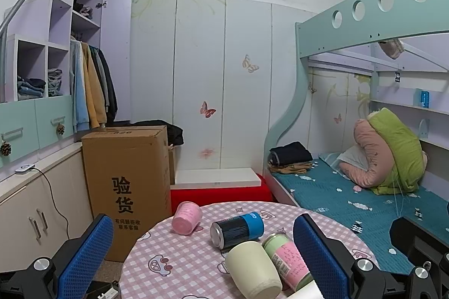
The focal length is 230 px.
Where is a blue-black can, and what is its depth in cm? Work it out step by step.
Pixel: (226, 234)
Opposite edges: (210, 238), (263, 224)
Size in the image = √((263 - 210)² + (238 - 224)²) = 55 px
True size ≈ 12.3 cm
Depth = focal length × true size / size in the image = 230 × 12.3 / 55 = 51.4 cm
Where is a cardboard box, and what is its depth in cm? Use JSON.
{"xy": [126, 160], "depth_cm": 116.1}
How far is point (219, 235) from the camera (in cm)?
47.3
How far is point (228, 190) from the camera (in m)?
1.616
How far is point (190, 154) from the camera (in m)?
1.928
